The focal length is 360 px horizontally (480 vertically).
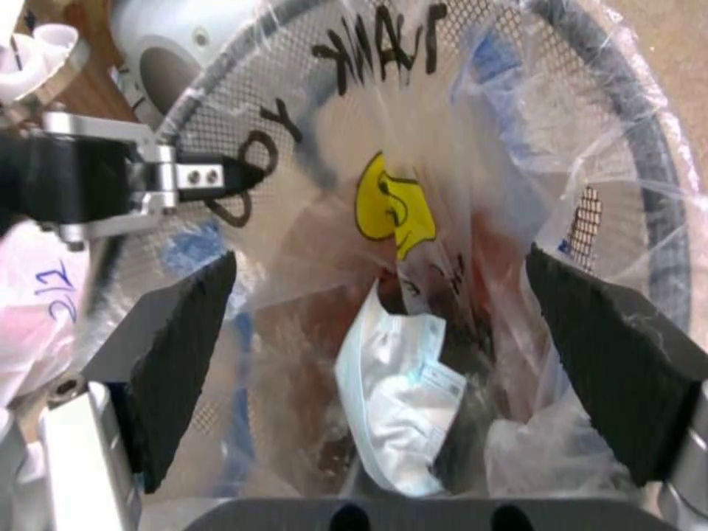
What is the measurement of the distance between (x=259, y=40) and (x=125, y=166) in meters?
0.089

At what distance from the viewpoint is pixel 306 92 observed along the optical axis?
8.92 inches

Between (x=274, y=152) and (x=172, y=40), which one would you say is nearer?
(x=274, y=152)

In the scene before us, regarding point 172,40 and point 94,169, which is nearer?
point 94,169

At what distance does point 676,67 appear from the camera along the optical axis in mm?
617

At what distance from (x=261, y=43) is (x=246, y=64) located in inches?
0.50

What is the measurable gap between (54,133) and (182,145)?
6.9cm

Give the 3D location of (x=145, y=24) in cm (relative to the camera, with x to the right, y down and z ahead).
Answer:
(-42.3, -36.2, 71.8)

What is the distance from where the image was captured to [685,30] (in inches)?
25.59

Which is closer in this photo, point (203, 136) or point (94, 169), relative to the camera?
point (94, 169)

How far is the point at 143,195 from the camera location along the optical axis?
0.581 feet

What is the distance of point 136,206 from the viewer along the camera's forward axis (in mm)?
175

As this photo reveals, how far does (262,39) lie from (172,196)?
0.083 m

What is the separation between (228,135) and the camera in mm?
222

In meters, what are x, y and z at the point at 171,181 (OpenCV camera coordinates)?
(-0.097, -0.033, 0.189)

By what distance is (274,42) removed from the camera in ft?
0.676

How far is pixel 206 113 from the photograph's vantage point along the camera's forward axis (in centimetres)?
21.1
